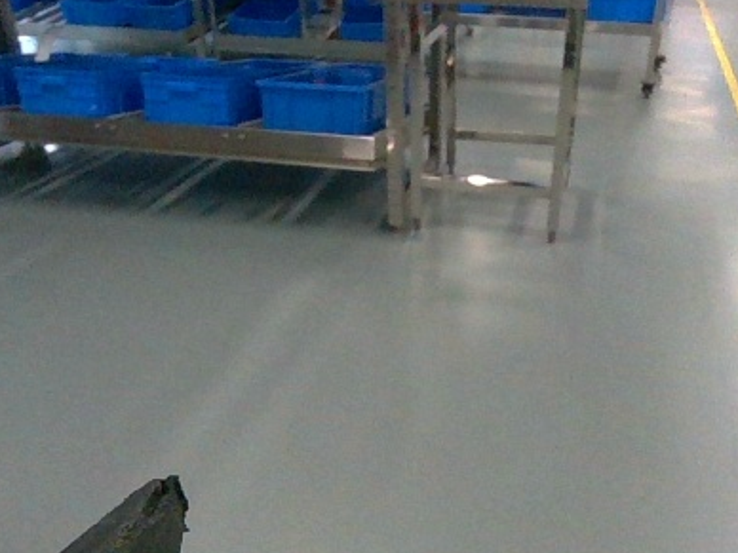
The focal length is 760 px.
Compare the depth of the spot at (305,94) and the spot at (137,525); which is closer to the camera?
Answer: the spot at (137,525)
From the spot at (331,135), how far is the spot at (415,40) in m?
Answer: 0.39 m
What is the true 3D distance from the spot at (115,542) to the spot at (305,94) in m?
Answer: 2.39 m
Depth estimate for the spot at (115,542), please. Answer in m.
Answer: 0.08 m
